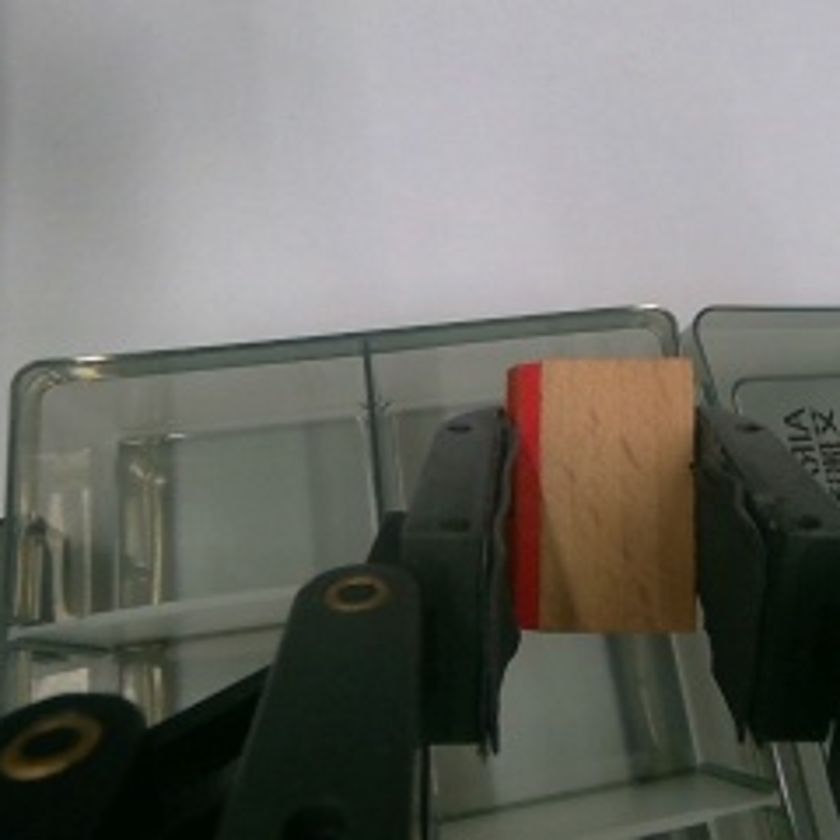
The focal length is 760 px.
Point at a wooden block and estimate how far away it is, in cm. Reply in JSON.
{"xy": [600, 411], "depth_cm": 8.4}
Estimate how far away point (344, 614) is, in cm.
6.4
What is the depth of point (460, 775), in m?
0.16
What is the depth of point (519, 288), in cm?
20.6
